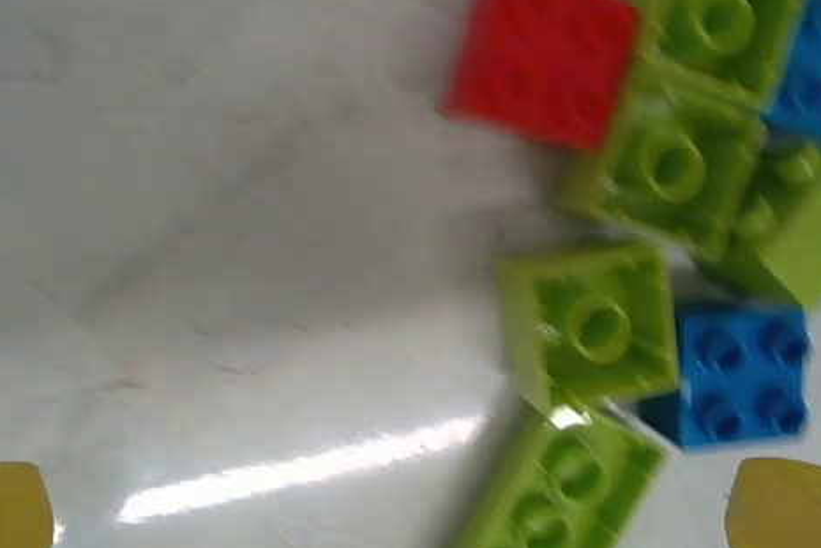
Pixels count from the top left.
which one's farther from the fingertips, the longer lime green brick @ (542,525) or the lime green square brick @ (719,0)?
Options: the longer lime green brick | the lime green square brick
the lime green square brick
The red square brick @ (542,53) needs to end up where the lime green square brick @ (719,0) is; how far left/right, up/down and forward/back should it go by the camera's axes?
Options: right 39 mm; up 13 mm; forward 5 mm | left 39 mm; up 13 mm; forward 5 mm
right 39 mm; up 13 mm; forward 5 mm
